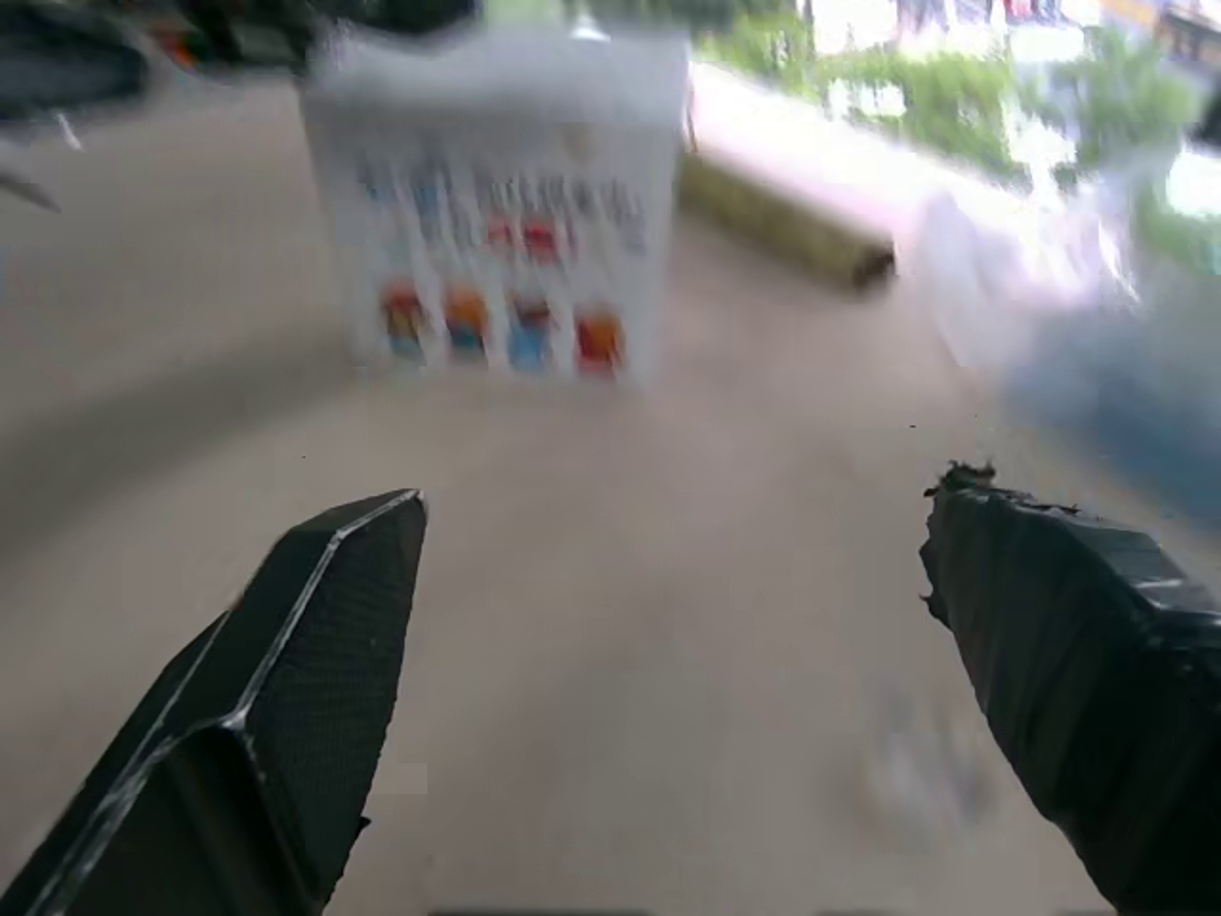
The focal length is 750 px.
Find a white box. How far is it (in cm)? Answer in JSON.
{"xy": [506, 212], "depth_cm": 33.7}
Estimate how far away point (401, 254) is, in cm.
35.9
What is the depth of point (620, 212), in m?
0.329
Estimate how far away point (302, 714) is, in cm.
6.6
